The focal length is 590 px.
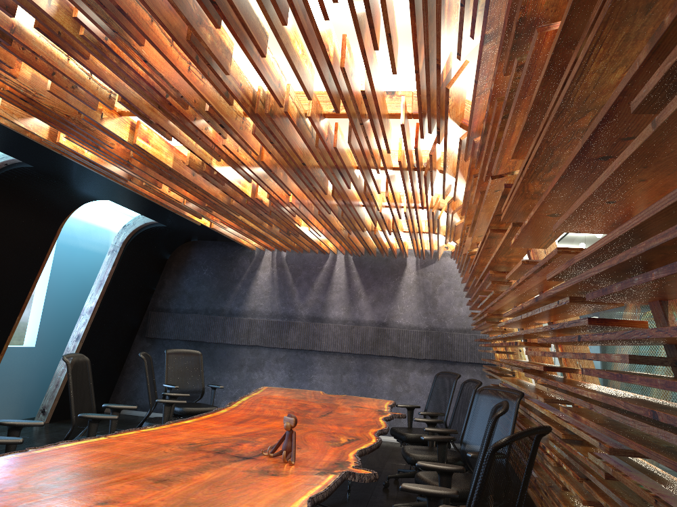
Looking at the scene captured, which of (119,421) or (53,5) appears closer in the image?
(53,5)

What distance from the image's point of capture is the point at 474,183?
446 centimetres

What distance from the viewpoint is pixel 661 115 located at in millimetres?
1137

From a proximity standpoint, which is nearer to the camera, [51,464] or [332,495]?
[51,464]

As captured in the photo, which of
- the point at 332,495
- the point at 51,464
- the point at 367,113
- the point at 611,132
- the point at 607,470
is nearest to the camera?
the point at 611,132

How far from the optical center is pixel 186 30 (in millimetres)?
3030

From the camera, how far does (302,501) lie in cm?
273

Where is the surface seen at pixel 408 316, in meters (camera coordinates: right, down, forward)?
(1.18, 1.04, 10.24)

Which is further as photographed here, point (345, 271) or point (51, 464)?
point (345, 271)

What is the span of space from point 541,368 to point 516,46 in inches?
75.3

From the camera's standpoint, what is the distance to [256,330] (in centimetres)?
1059

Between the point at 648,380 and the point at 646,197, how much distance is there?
1.65 ft

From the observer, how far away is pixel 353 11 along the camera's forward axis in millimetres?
2536

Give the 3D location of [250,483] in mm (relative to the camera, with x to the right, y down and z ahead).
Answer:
(-413, 1067, 2992)

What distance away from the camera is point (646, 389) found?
486 cm

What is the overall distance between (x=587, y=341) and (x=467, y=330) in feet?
25.8

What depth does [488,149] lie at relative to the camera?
11.3 ft

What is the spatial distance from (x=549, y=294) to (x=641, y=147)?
1464 millimetres

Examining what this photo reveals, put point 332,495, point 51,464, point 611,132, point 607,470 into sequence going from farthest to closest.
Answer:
point 332,495, point 51,464, point 607,470, point 611,132

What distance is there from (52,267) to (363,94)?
26.1 feet

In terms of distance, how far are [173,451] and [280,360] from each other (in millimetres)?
6915

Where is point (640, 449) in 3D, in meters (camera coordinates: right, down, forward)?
(0.94, 0.60, 1.97)

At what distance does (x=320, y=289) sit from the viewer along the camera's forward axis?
10540mm
